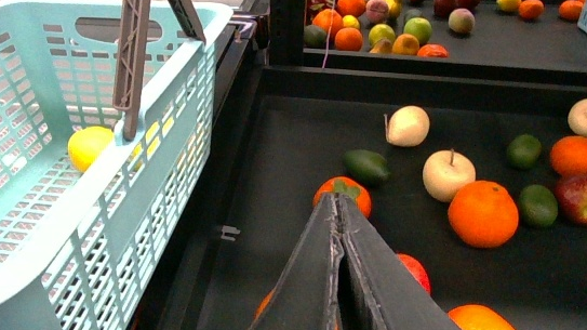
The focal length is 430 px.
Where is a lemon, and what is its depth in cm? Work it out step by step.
Pixel: (90, 147)
Opposite edges: (71, 162), (104, 125)
Size in the image = √((104 − 71)² + (162 − 125)²) = 50 px
Real size ≈ 5.4 cm
Depth = focal length × real size ÷ size in the image = 430 × 5.4 ÷ 50 = 46.4 cm
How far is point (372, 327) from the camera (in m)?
0.07
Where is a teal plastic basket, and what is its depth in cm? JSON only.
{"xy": [13, 58], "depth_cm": 49.9}
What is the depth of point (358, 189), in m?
0.65
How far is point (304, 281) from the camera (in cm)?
7.0
